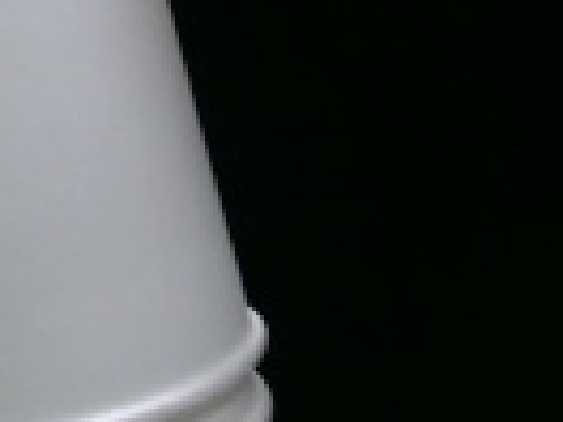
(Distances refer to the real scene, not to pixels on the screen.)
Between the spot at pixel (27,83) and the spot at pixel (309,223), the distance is 106 cm.
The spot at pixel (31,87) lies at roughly 14 cm from the camera.
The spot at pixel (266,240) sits 123 cm from the camera.
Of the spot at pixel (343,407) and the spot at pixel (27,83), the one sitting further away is the spot at pixel (343,407).
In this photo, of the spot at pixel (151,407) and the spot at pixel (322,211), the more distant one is the spot at pixel (322,211).
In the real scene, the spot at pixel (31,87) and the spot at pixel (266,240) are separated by 109 cm, point to point.
